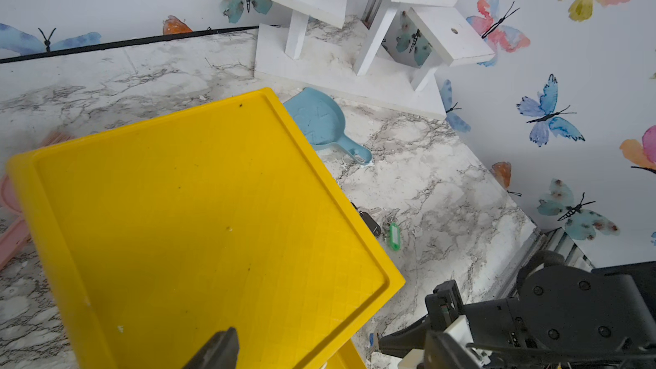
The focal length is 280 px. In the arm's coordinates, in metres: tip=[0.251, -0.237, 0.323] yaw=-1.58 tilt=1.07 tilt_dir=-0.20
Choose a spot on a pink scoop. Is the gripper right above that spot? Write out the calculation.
Pink scoop: pixel (1, 241)
Spot straight below the gripper: (281, 357)
Error right in the image ≈ -0.291 m
Error up in the image ≈ 0.113 m
Image right, in the arm's axes = (cos(yaw), sin(yaw)) = (cos(-1.58), sin(-1.58)) = (-0.009, -1.000)
Image up, in the arm's axes = (-sin(yaw), cos(yaw)) = (1.000, -0.009)
Move = error right · image right + error up · image up = -0.291 · (-0.009, -1.000) + 0.113 · (1.000, -0.009) = (0.116, 0.290) m
Target = tip + move = (0.251, -0.237) + (0.116, 0.290) = (0.367, 0.053) m
Distance to move = √(0.116² + 0.290²) = 0.312 m
Lined up (within 0.02 m)? 0.312 ≥ 0.02, so no
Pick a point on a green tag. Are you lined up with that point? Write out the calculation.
Green tag: pixel (395, 230)
Spot straight below the gripper: (281, 357)
Error right in the image ≈ 0.226 m
Error up in the image ≈ 0.196 m
Image right, in the arm's axes = (cos(yaw), sin(yaw)) = (cos(-1.58), sin(-1.58)) = (-0.009, -1.000)
Image up, in the arm's axes = (-sin(yaw), cos(yaw)) = (1.000, -0.009)
Move = error right · image right + error up · image up = 0.226 · (-0.009, -1.000) + 0.196 · (1.000, -0.009) = (0.194, -0.228) m
Target = tip + move = (0.251, -0.237) + (0.194, -0.228) = (0.445, -0.465) m
Distance to move = √(0.194² + (-0.228)²) = 0.299 m
Lined up (within 0.02 m)? 0.299 ≥ 0.02, so no
